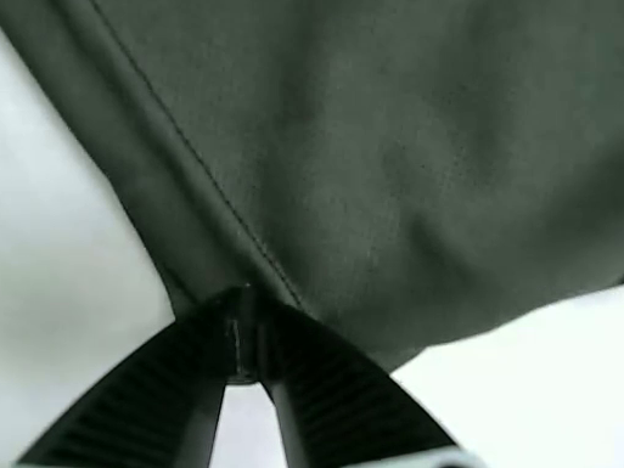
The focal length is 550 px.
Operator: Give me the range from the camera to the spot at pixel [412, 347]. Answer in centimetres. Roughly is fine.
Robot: 13 cm
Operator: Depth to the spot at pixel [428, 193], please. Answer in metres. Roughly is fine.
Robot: 0.12 m
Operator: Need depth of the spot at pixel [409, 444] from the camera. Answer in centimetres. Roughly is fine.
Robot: 8 cm
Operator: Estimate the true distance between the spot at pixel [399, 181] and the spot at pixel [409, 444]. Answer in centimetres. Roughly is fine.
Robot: 6 cm
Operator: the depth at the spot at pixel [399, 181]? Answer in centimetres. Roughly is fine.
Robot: 12 cm
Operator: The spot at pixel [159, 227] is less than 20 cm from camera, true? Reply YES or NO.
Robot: YES
